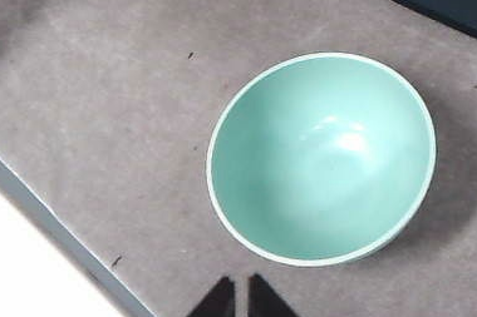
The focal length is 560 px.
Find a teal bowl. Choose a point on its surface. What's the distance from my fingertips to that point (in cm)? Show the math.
Where the fingertips would meet: pixel (242, 294), depth ≈ 12.3 cm
Teal bowl: pixel (321, 157), depth ≈ 35.0 cm
Forward = object depth - fingertip depth = 35.0 - 12.3 = 22.7 cm
Right of the fingertips ≈ 5.1 cm
Down from the fingertips ≈ -3.0 cm
Distance = √(forward² + right² + down²) = √(22.7² + 5.1² + (-3.0)²) = 23.5 cm
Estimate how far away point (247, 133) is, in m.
0.343
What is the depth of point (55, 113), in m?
0.442
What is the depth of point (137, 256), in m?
0.370
